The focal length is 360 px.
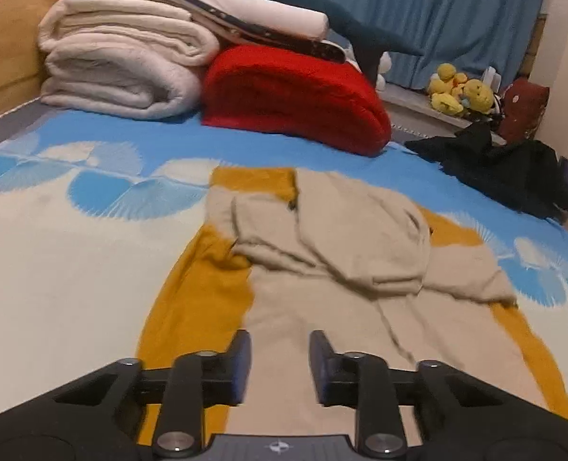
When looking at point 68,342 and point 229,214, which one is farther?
point 229,214

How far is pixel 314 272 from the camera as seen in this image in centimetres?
51.1

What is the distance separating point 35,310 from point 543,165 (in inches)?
57.73

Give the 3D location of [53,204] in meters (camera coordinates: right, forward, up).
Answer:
(-0.412, 0.534, 0.053)

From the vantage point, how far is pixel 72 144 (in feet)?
2.447

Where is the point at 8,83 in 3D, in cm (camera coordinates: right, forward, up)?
(-86.2, 78.6, 48.2)

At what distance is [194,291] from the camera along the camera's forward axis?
1.416 feet

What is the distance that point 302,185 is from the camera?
25.83 inches

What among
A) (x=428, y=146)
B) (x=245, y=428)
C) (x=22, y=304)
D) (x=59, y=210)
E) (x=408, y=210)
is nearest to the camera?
(x=245, y=428)

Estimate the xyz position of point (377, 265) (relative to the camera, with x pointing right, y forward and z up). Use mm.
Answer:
(142, 522, -52)

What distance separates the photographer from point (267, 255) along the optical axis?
0.503 m

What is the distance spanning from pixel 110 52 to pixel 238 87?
40.6 centimetres

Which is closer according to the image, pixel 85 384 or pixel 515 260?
pixel 85 384

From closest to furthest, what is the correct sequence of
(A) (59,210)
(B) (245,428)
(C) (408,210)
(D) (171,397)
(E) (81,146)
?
1. (D) (171,397)
2. (B) (245,428)
3. (A) (59,210)
4. (C) (408,210)
5. (E) (81,146)

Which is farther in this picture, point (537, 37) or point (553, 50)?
point (537, 37)

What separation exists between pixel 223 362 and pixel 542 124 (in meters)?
1.930

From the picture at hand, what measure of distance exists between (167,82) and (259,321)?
78.0 centimetres

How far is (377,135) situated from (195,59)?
59.3 centimetres

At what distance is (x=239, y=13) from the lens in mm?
928

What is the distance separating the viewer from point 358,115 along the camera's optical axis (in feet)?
3.214

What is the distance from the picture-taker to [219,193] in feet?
2.067

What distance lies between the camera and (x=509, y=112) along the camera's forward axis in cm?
145.9

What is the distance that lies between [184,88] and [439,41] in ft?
5.805
